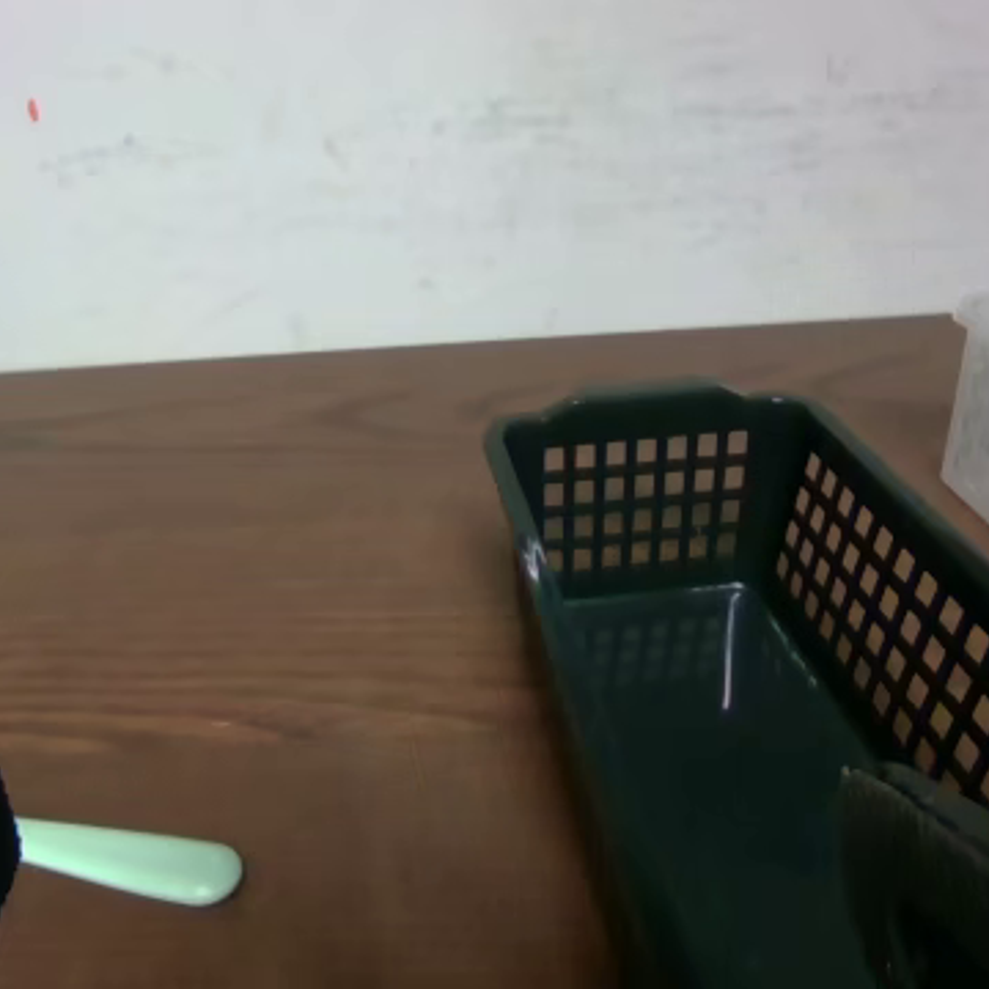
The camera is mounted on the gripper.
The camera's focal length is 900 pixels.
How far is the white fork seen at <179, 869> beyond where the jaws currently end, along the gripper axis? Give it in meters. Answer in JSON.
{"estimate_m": 0.123}
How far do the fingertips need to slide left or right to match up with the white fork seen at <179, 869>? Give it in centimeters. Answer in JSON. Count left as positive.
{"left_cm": 7.2}
